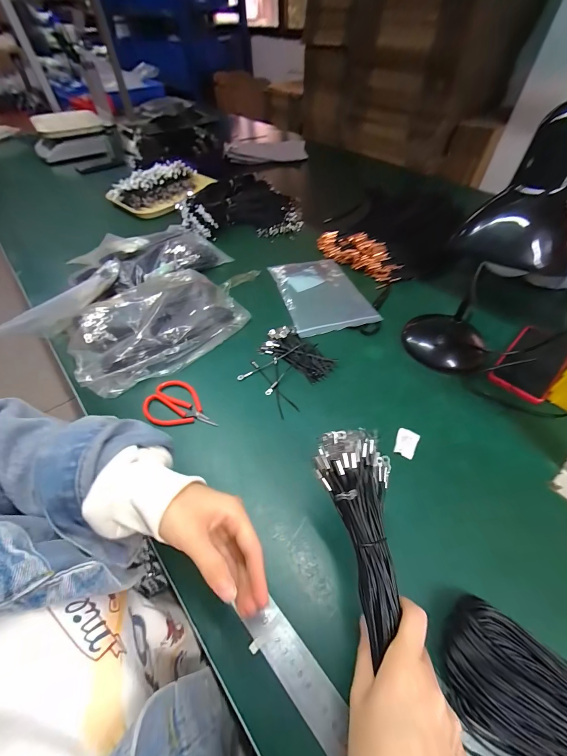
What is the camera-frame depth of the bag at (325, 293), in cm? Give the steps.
Edges: (268, 268), (382, 320)
True span across the line of sight ≈ 25.3 cm
Span in pixels = √((382 - 268)² + (320 - 268)²) = 125 px
Focal length ≈ 300 px
Distance = focal length · true span / span in pixels = 300 · 25.3 / 125 = 60.7 cm
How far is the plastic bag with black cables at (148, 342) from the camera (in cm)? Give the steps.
Edges: (76, 381), (241, 305)
True span across the line of sight ≈ 31.4 cm
Span in pixels = √((241 - 76)² + (381 - 305)²) = 182 px
Distance = focal length · true span / span in pixels = 300 · 31.4 / 182 = 51.8 cm
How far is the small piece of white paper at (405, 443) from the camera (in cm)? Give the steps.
Edges: (410, 430), (401, 456)
True span across the line of sight ≈ 3.8 cm
Span in pixels = √((410 - 401)² + (456 - 430)²) = 28 px
Distance = focal length · true span / span in pixels = 300 · 3.8 / 28 = 40.7 cm
